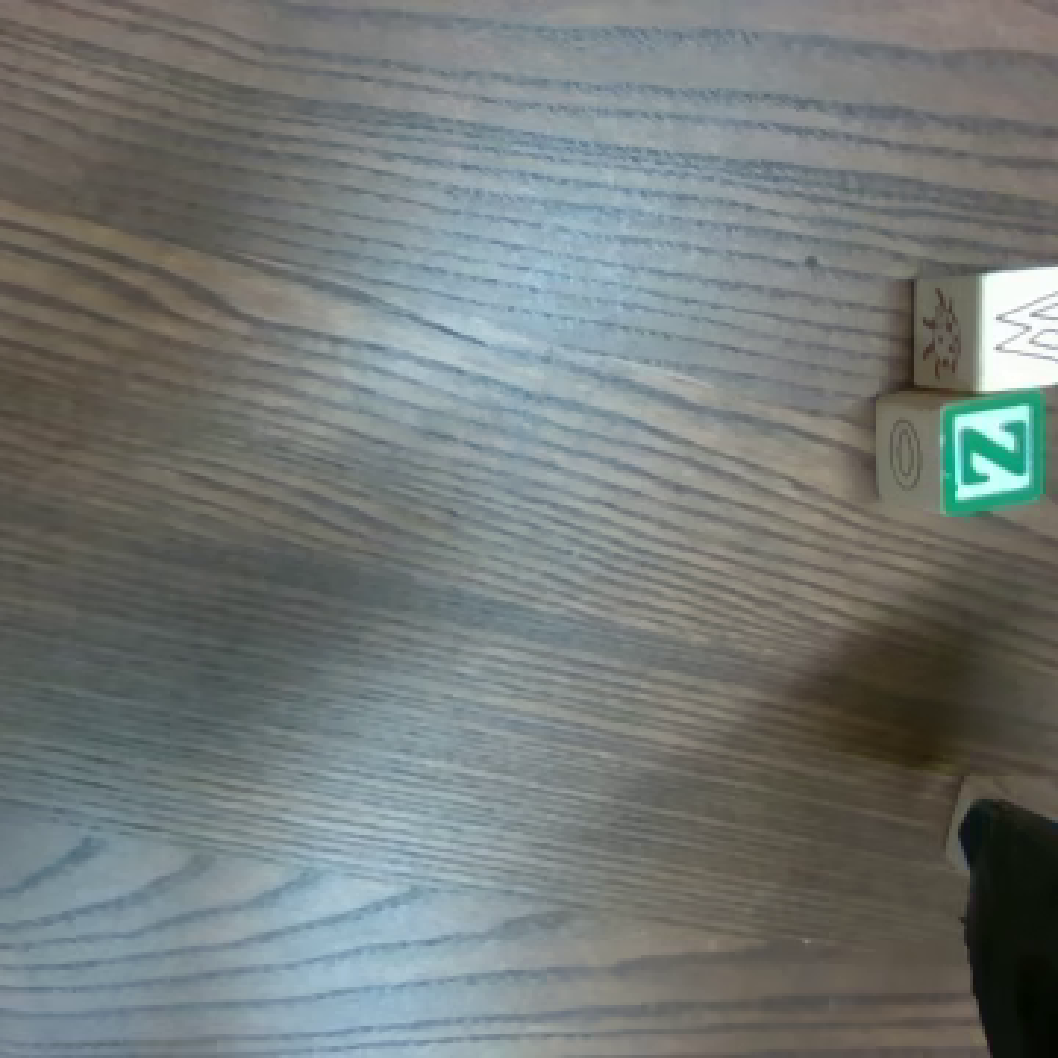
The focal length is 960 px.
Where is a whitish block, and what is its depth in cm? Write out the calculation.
Location: (997, 318)
Endpoints: (994, 275), (1004, 389)
Span in pixels = √((1004 − 994)² + (389 − 275)²) = 114 px
Physical span ≈ 2.9 cm
Depth = focal length × physical span ÷ span in pixels = 960 × 2.9 ÷ 114 = 24.4 cm
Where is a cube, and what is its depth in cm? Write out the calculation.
Location: (959, 442)
Endpoints: (961, 395), (961, 515)
Span in pixels = 515 − 395 = 120 px
Physical span ≈ 3.2 cm
Depth = focal length × physical span ÷ span in pixels = 960 × 3.2 ÷ 120 = 25.6 cm
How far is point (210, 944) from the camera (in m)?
0.28
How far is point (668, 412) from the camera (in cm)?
26.5
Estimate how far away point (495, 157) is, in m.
0.24
